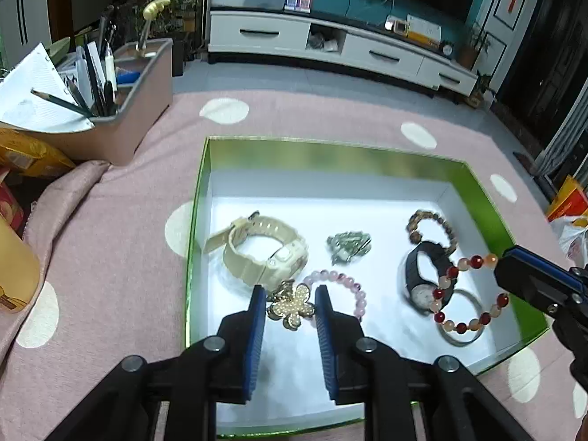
Input: If objects are stored in an array ordered by image column, with index 0 at the left, which gets index 0: the cream watch at <290, 259> or the black watch at <418, 289>?
Output: The cream watch.
Input: If you rotated the image a full 360 degrees, which side of the black watch at <418, 289> would the cream watch at <290, 259> be on, right or left?
Output: Left.
